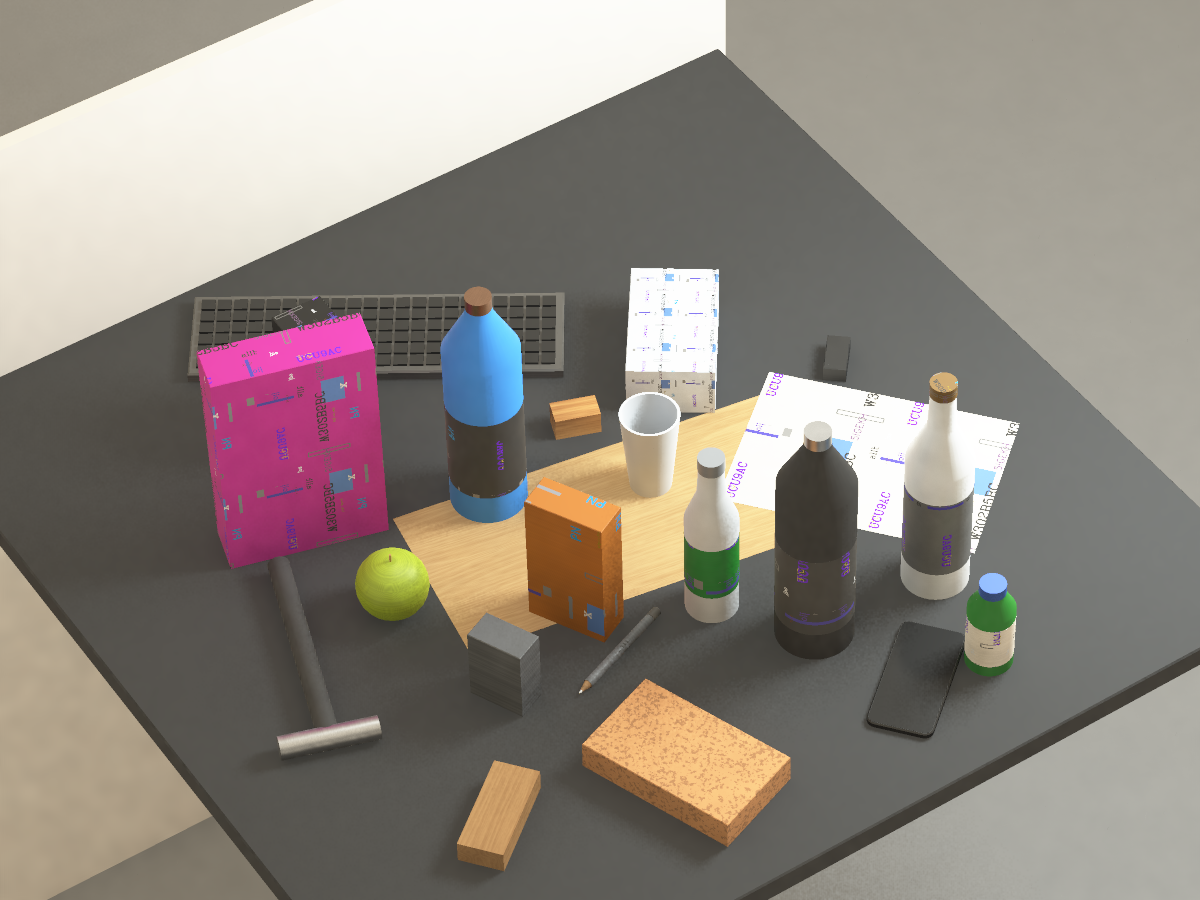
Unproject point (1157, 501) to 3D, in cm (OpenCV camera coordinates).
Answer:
(62.5, 5.8, 513.1)

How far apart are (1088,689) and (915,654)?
190 millimetres

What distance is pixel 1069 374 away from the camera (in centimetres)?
658.8

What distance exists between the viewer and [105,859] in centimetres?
597.8

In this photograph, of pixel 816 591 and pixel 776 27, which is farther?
pixel 776 27

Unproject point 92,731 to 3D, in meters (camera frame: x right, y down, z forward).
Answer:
(-0.643, 0.357, 5.801)

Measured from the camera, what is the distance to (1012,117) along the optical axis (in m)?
6.97

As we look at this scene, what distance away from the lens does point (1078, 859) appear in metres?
5.97

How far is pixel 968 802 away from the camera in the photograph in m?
6.04

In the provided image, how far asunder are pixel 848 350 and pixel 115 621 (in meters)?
0.91

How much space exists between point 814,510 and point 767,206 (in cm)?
75.9

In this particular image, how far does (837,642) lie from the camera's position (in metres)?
4.97

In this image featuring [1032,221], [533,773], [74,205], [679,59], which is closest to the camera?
[533,773]

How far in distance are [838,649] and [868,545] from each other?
0.541ft

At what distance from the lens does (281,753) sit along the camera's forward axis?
15.999ft

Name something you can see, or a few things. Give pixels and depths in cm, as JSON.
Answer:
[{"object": "box", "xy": [294, 439], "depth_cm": 497.7}, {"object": "cup", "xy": [650, 441], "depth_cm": 507.2}]

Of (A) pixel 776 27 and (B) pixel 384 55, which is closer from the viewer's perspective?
(B) pixel 384 55

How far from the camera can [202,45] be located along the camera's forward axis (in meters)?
7.13
